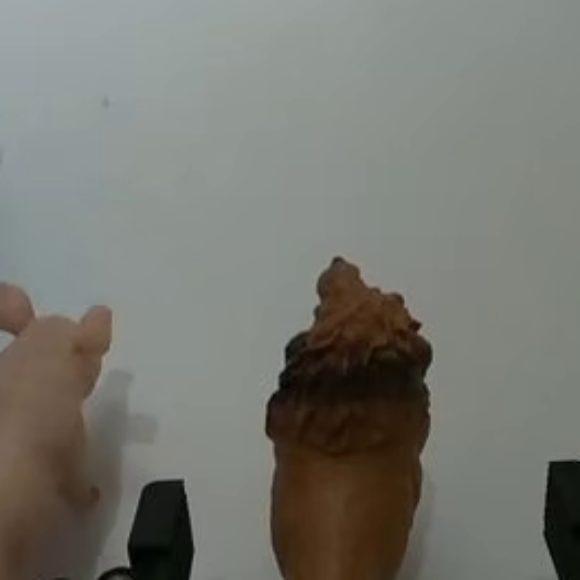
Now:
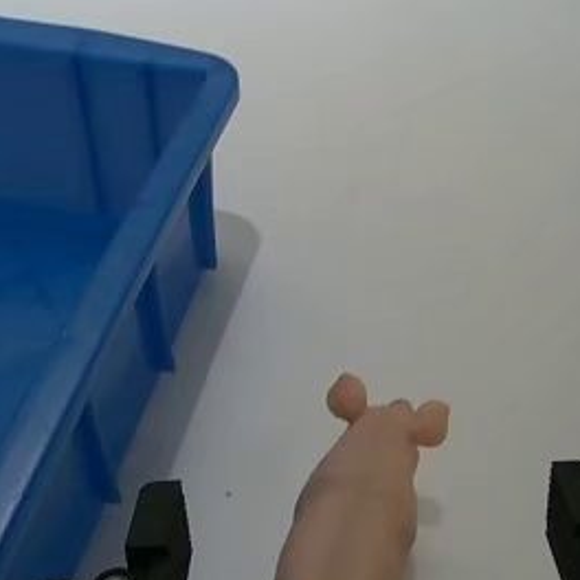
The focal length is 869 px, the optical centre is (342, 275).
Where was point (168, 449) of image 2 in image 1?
out of view
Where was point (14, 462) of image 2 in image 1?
out of view
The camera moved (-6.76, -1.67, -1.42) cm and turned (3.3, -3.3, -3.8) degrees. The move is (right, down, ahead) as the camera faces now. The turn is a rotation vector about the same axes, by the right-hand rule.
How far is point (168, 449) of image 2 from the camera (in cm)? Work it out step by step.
Match in image 1: out of view, so can't triangulate
Estimated depth ≈ 25.5 cm
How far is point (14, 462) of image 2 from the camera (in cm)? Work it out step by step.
Match in image 1: out of view, so can't triangulate
Estimated depth ≈ 17.0 cm
